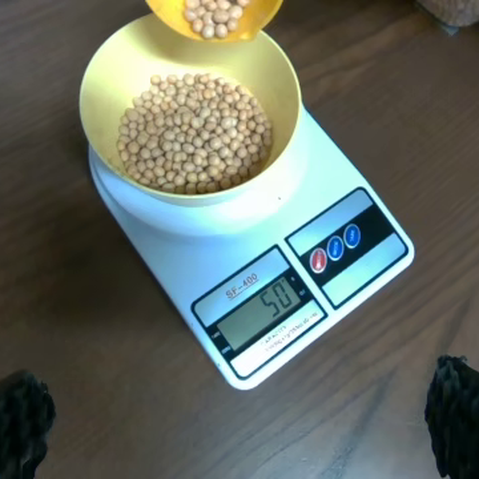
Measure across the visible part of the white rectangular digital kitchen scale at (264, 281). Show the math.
Actual size ≈ 15.1 cm
Edges: (157, 279), (337, 148)
Size in pixels = sqrt((337 - 157)^2 + (279 - 148)^2) = 223 px
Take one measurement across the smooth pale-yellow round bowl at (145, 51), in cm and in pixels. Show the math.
Actual size ≈ 11.7 cm
Edges: (80, 96), (294, 130)
Size in pixels = sqrt((294 - 80)^2 + (130 - 96)^2) = 217 px
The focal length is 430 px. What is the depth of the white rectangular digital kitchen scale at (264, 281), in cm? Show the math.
Distance from the camera = focal length * actual size / size in pixels = 430 * 15.1 / 223 = 29.1 cm
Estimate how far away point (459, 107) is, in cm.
34.7
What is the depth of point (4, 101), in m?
0.32
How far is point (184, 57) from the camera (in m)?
0.27
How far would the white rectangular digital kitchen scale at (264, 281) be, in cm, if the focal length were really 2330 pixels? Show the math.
Distance from the camera = focal length * actual size / size in pixels = 2330 * 15.1 / 223 = 157.8 cm
